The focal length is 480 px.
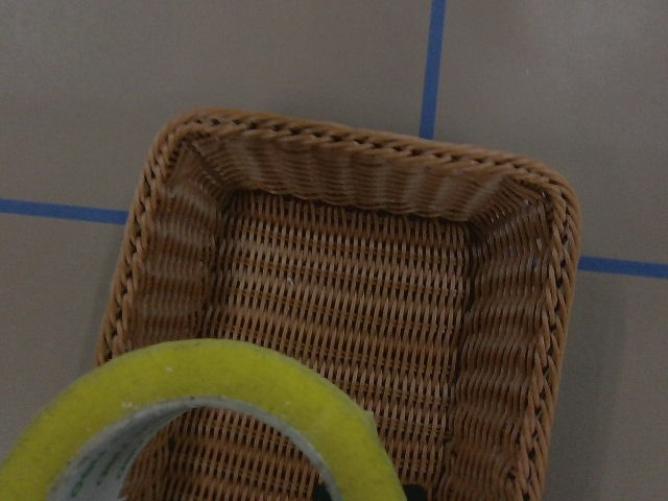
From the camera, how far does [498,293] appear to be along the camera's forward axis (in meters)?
0.296

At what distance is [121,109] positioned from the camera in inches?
13.83

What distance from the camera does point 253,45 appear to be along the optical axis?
0.353 metres

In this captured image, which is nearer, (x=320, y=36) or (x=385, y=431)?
(x=385, y=431)

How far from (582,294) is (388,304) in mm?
133

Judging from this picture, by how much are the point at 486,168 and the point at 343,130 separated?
82 millimetres

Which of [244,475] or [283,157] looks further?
[244,475]

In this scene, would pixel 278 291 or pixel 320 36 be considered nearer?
pixel 278 291

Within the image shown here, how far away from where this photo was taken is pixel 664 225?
1.087 feet

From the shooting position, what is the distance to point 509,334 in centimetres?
27.8

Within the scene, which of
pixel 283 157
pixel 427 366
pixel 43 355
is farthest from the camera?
pixel 43 355

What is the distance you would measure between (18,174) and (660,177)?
0.455 m

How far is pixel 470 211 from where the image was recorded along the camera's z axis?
1.005 feet

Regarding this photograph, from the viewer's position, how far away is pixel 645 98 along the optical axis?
0.340 metres

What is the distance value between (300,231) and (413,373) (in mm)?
119

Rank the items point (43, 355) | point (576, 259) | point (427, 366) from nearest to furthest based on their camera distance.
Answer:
point (576, 259) → point (427, 366) → point (43, 355)

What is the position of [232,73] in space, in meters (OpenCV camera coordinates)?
(-0.074, -0.130, 0.351)

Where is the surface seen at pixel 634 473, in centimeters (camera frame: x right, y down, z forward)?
(19.8, 14.6, 31.7)

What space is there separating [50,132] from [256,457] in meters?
0.273

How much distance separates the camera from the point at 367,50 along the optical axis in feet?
1.148

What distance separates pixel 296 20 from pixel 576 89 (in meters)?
0.206

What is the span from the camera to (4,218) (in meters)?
0.347

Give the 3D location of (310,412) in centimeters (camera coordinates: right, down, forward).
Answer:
(-0.6, 4.1, 12.3)
